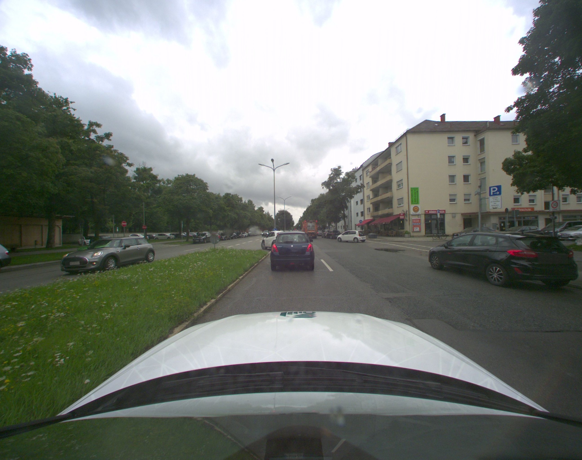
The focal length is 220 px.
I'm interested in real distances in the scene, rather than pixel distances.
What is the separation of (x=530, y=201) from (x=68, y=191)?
53992 millimetres

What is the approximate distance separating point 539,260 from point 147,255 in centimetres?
1510

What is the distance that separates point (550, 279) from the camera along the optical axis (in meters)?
5.86

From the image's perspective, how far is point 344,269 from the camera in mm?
8291

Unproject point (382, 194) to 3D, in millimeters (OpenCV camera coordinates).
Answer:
(16179, -6202, 40308)

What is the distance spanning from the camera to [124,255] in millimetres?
10017

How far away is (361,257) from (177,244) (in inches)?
1084

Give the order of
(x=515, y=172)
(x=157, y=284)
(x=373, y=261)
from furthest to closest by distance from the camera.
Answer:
1. (x=515, y=172)
2. (x=373, y=261)
3. (x=157, y=284)

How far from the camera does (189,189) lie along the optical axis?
3367cm

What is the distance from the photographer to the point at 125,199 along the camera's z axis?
19.3 metres

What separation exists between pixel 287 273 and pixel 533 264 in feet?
21.9

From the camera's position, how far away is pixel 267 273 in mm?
7723

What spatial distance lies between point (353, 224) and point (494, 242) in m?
55.8

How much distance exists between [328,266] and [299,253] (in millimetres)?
1864

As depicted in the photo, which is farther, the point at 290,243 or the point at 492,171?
the point at 492,171

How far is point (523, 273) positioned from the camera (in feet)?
17.7

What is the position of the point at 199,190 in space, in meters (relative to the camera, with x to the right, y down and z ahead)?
(-15.09, -5.95, 34.39)

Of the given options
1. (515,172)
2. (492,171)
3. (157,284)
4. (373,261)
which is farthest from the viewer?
(492,171)

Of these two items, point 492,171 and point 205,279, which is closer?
point 205,279

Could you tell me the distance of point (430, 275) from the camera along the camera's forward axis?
23.7 feet

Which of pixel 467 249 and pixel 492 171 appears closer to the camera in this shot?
pixel 467 249

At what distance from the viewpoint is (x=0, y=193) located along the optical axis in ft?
39.5

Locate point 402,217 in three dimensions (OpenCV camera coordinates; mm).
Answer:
(15543, -1632, 31646)
